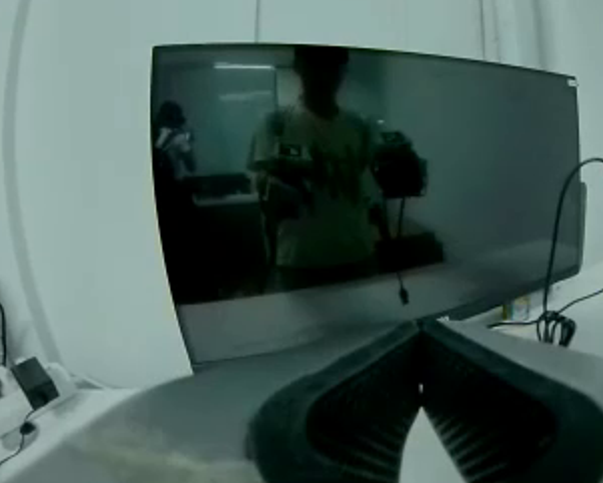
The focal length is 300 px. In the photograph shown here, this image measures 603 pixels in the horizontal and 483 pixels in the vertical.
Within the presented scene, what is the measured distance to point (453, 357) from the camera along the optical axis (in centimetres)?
8.4

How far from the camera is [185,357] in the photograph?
583 millimetres

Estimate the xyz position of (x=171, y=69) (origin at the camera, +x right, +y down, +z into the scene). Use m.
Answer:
(-0.144, -0.164, 0.285)

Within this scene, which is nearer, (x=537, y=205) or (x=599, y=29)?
(x=537, y=205)

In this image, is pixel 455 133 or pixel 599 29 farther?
pixel 599 29

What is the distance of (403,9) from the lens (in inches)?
18.43

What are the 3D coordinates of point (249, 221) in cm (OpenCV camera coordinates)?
(-5.5, -2.0, 33.2)

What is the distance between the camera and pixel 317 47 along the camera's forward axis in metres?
0.285

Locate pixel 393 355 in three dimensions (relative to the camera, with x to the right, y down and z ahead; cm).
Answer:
(2.6, 3.5, 8.9)

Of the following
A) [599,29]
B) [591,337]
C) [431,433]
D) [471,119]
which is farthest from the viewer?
[599,29]

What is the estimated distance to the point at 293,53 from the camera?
28.6 centimetres

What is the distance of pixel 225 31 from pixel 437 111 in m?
0.395

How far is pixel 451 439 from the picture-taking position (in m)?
0.092

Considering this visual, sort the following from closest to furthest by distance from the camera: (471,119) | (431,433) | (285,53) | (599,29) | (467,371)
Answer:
(467,371), (285,53), (471,119), (431,433), (599,29)

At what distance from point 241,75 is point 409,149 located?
0.666 ft

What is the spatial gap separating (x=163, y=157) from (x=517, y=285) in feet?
1.622

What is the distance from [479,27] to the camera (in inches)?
19.15

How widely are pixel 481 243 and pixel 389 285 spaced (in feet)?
0.462

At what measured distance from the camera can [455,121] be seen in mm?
314

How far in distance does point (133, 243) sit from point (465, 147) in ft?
1.784

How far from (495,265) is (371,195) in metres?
0.217

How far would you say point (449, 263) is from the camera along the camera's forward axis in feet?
1.198

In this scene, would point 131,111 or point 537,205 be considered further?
point 131,111
